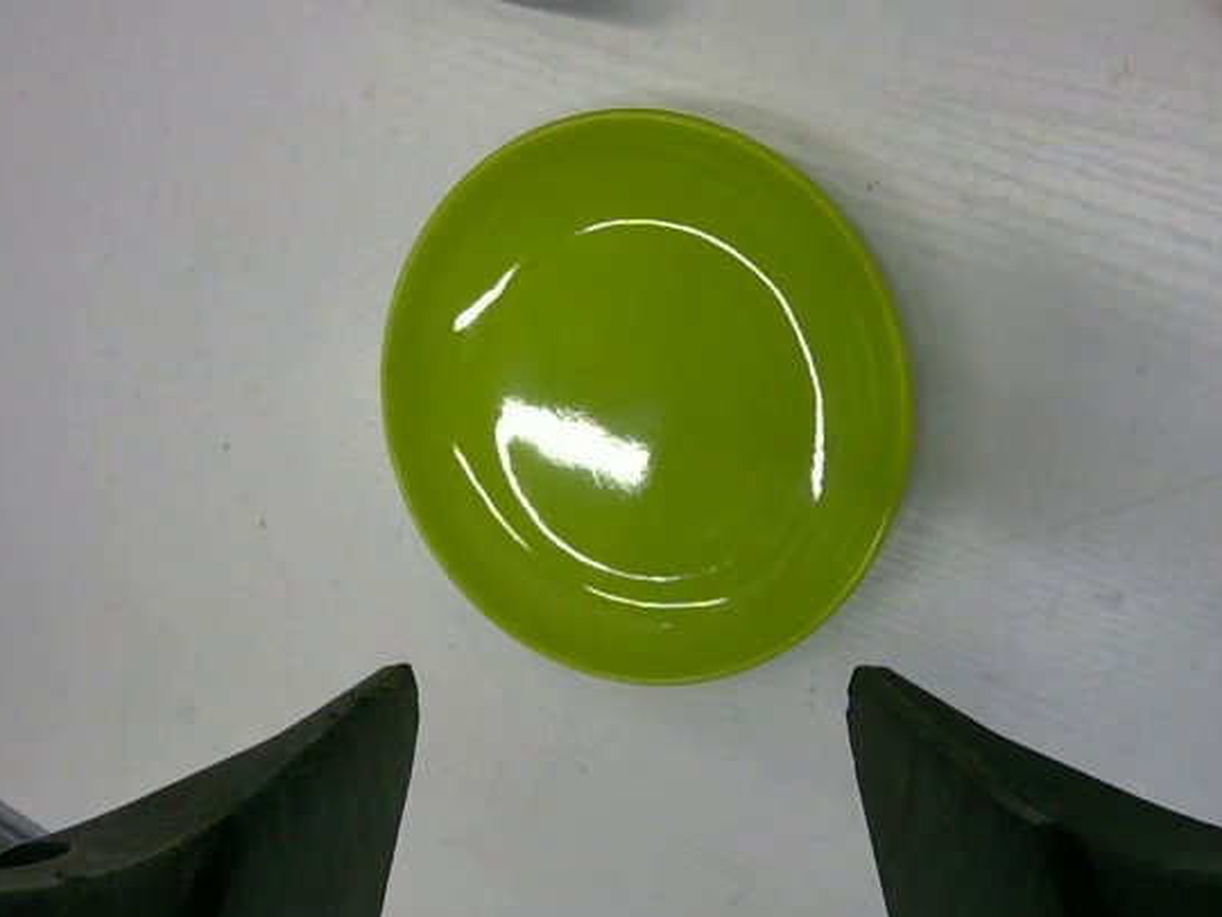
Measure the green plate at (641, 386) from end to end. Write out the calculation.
Physical span: about 15.0 cm
Endpoints: (647, 109), (647, 682)
Span in pixels = 682 - 109 = 573 px
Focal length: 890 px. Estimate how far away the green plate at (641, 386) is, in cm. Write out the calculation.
Distance from the camera = focal length * physical span / span in pixels = 890 * 15.0 / 573 = 23.3 cm
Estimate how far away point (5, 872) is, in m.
0.068
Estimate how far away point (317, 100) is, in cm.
26.2
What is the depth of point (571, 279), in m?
0.240
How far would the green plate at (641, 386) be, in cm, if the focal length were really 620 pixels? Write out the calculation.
Distance from the camera = focal length * physical span / span in pixels = 620 * 15.0 / 573 = 16.2 cm
